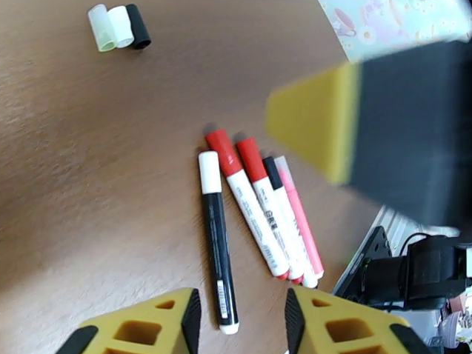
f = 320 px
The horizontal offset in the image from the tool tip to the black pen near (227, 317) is 1.6 centimetres left.
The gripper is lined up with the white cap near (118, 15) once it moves 10.0 centimetres left and 7.5 centimetres up.
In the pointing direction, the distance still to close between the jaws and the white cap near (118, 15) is 17.3 centimetres.
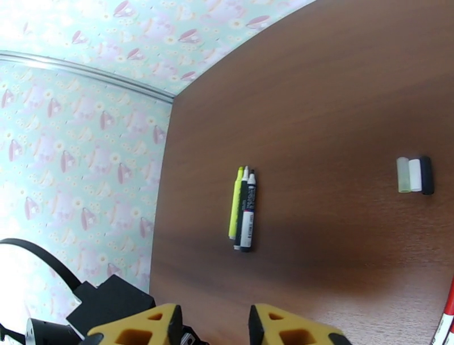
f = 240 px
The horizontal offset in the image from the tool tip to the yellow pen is 2.4 centimetres right.
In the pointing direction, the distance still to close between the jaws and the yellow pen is 30.5 centimetres.
